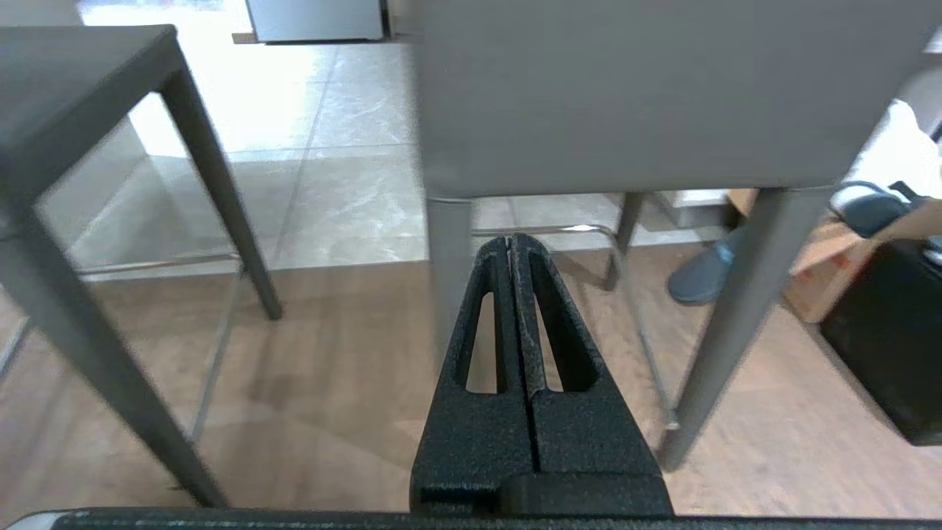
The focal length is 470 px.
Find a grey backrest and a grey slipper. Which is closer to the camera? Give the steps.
Grey backrest: at (590, 94), depth ≈ 34.2 cm
Grey slipper: at (695, 282), depth ≈ 100.4 cm
Compare the depths: 34.2 < 100.4
Answer: grey backrest
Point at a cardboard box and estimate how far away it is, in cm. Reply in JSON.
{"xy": [832, 258], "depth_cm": 89.5}
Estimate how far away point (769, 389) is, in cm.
86.6
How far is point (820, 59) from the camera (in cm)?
33.9
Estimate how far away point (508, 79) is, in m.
0.329
